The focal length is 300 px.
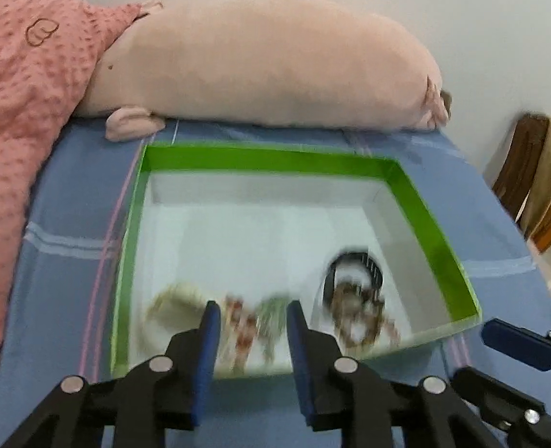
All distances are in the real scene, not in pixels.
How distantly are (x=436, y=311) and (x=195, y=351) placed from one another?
254mm

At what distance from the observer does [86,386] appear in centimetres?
6.0

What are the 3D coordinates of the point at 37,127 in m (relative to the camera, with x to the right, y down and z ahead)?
(-0.284, -0.121, 0.260)

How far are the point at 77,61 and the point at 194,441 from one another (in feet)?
1.48

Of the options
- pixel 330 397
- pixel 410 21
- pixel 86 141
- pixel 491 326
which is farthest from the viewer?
pixel 410 21

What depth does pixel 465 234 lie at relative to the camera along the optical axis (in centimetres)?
38.1

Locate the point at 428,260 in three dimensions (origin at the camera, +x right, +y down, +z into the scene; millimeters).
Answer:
(155, 35, 271)

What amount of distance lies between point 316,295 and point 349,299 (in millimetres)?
38

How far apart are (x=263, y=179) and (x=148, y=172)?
0.12 metres

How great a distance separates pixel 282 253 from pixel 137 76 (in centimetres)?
31.0

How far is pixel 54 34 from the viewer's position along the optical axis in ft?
0.83

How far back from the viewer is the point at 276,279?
269 mm

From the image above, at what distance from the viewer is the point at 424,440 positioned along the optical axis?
1.99 inches

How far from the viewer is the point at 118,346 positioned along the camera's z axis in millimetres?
139

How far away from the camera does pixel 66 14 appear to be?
0.867 ft

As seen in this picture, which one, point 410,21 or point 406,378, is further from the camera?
point 410,21

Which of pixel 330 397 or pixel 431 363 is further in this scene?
pixel 431 363

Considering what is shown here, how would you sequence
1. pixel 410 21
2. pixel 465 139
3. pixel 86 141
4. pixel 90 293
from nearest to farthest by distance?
pixel 90 293
pixel 86 141
pixel 410 21
pixel 465 139

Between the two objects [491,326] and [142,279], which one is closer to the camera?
[491,326]

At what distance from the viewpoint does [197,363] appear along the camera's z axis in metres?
0.08

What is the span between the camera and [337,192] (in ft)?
1.11

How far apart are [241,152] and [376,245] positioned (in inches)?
7.02

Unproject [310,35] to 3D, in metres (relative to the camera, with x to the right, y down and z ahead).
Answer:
(0.056, -0.270, 0.363)
